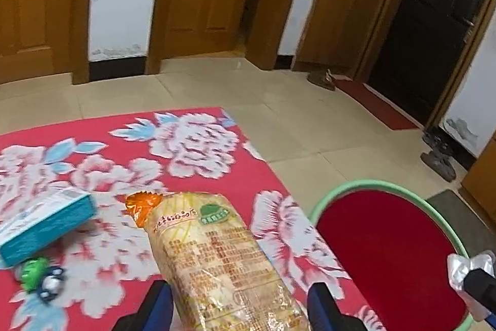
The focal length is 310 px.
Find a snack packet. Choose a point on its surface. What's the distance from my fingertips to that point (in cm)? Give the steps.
Where the fingertips would meet: pixel (242, 289), depth: about 13.1 cm
Snack packet: pixel (227, 294), depth: about 10.6 cm
Forward = object depth - fingertip depth = 10.6 - 13.1 = -2.5 cm
Right of the fingertips: about -0.5 cm
Down from the fingertips: about -0.5 cm
Total distance = sqrt(forward^2 + right^2 + down^2) = sqrt((-2.5)^2 + (-0.5)^2 + (-0.5)^2) = 2.6 cm
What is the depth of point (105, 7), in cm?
128.7
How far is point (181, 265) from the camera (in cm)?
11.1
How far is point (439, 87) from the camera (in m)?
2.028
